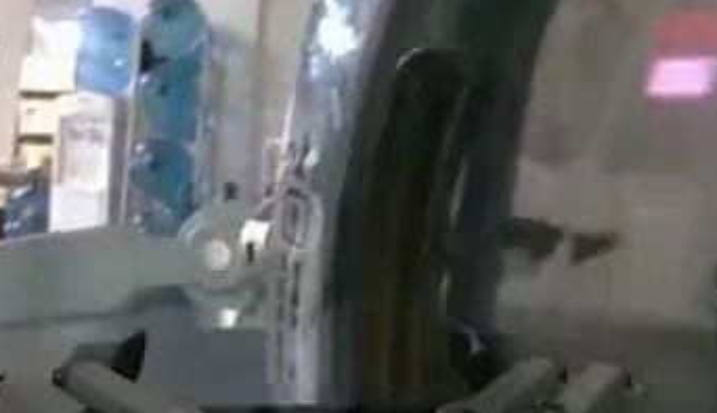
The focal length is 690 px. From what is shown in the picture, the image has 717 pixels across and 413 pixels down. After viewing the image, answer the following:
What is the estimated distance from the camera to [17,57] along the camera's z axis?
2432 millimetres

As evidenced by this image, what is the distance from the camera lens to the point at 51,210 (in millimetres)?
2514

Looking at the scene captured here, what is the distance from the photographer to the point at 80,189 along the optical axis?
2.513 m

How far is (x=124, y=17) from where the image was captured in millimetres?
2486

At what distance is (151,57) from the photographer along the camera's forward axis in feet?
8.103

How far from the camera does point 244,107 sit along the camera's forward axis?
259.1 centimetres

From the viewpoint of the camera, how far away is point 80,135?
8.209 feet

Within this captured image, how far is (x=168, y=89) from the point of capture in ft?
8.143
